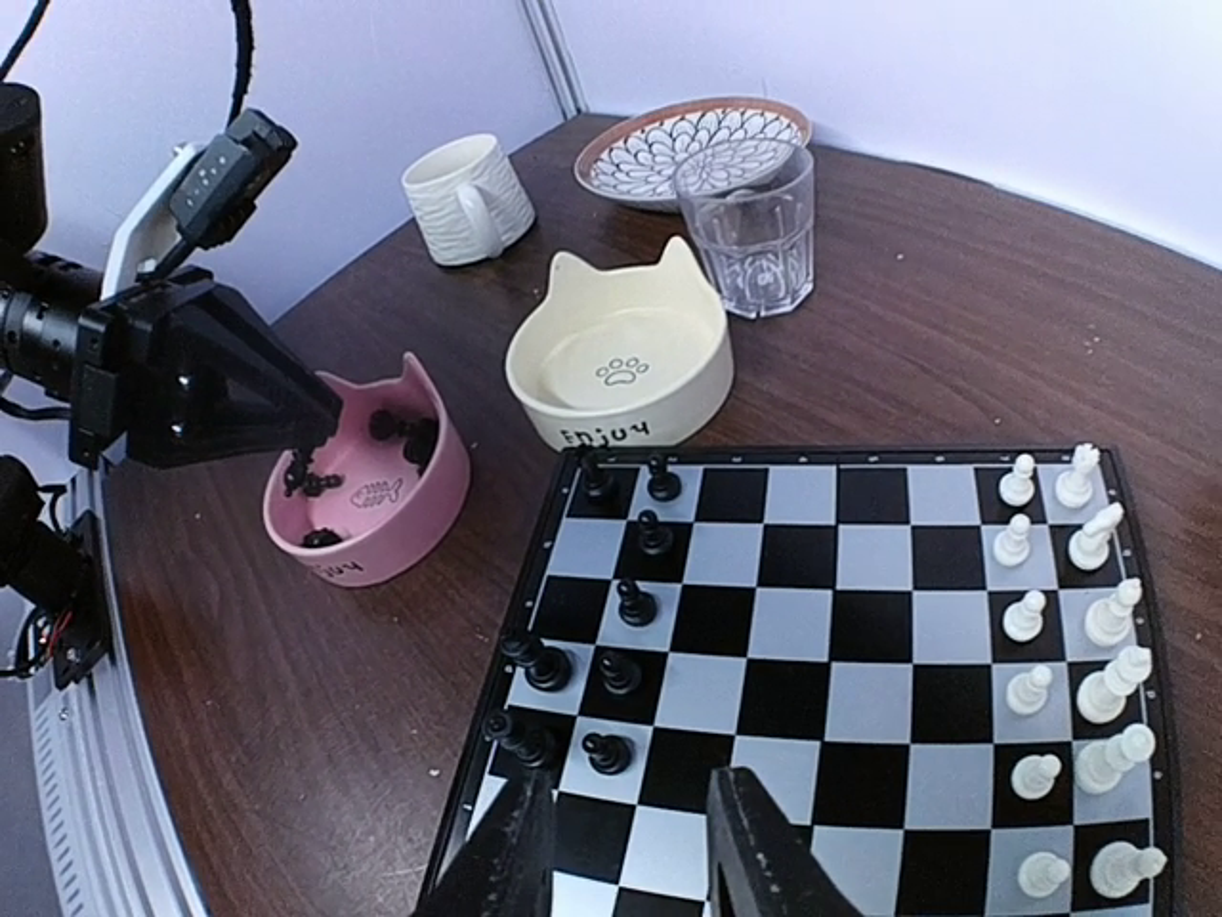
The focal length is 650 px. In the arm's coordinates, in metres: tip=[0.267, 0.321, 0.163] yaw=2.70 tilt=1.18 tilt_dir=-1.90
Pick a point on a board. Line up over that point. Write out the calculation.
Board: at (825, 650)
Going straight down, the gripper lands at: (745, 876)
Offset right in the image ≈ 0.040 m
Offset up in the image ≈ 0.081 m
Image right, in the arm's axes = (cos(yaw), sin(yaw)) = (cos(2.70), sin(2.70)) = (-0.904, 0.427)
Image up, in the arm's axes = (-sin(yaw), cos(yaw)) = (-0.427, -0.904)
Move = offset right × image right + offset up × image up = 0.040 × (-0.904, 0.427) + 0.081 × (-0.427, -0.904) = (-0.071, -0.056) m
New position = tip + move = (0.267, 0.321) + (-0.071, -0.056) = (0.196, 0.265) m
Length of the move = √((-0.071)² + (-0.056)²) = 0.090 m
Lined up before moving (within 0.02 m)? 0.090 ≥ 0.02, so no
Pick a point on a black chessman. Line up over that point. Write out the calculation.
Black chessman: at (548, 669)
Going straight down, the gripper lands at: (745, 876)
Offset right in the image ≈ -0.067 m
Offset up in the image ≈ 0.084 m
Image right, in the arm's axes = (cos(yaw), sin(yaw)) = (cos(2.70), sin(2.70)) = (-0.904, 0.427)
Image up, in the arm's axes = (-sin(yaw), cos(yaw)) = (-0.427, -0.904)
Move = offset right × image right + offset up × image up = -0.067 × (-0.904, 0.427) + 0.084 × (-0.427, -0.904) = (0.025, -0.105) m
New position = tip + move = (0.267, 0.321) + (0.025, -0.105) = (0.292, 0.216) m
Length of the move = √(0.025² + (-0.105)²) = 0.108 m
Lined up before moving (within 0.02 m)? 0.108 ≥ 0.02, so no
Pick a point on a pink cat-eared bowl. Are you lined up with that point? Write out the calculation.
Pink cat-eared bowl: at (392, 514)
Going straight down, the gripper lands at: (745, 876)
Offset right in the image ≈ -0.151 m
Offset up in the image ≈ 0.167 m
Image right, in the arm's axes = (cos(yaw), sin(yaw)) = (cos(2.70), sin(2.70)) = (-0.904, 0.427)
Image up, in the arm's axes = (-sin(yaw), cos(yaw)) = (-0.427, -0.904)
Move = offset right × image right + offset up × image up = -0.151 × (-0.904, 0.427) + 0.167 × (-0.427, -0.904) = (0.065, -0.215) m
New position = tip + move = (0.267, 0.321) + (0.065, -0.215) = (0.332, 0.106) m
Length of the move = √(0.065² + (-0.215)²) = 0.225 m
Lined up (within 0.02 m)? 0.225 ≥ 0.02, so no
